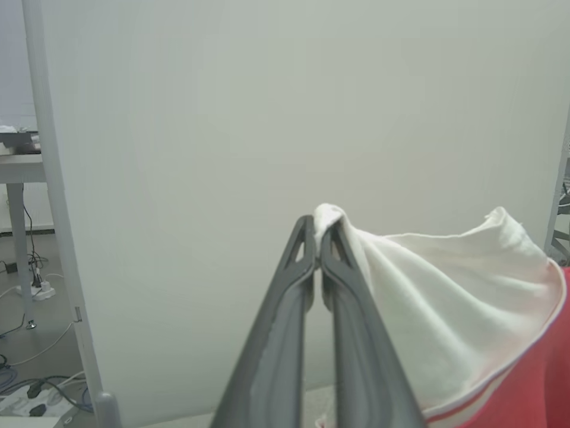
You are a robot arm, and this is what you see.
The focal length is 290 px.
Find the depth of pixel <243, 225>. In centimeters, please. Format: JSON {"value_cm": 60.8}
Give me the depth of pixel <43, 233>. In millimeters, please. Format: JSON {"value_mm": 2658}
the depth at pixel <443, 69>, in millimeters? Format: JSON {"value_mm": 599}
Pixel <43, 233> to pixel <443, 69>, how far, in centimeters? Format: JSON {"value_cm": 327.6}
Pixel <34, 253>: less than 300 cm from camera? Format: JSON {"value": true}
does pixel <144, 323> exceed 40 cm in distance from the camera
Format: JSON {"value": true}
